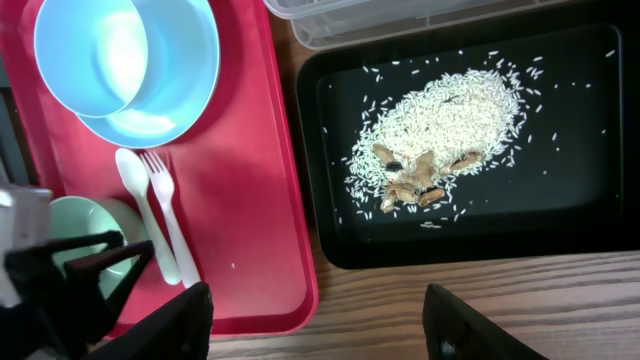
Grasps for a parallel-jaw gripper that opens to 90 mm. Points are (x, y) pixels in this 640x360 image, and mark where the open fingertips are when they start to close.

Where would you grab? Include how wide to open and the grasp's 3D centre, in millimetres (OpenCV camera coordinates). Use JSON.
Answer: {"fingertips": [[383, 165], [449, 195]], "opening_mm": 64, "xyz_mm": [89, 1, 291]}

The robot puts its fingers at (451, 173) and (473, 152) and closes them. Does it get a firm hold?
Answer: No

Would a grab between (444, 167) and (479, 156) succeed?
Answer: No

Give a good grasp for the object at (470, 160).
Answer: [[455, 147], [471, 176]]

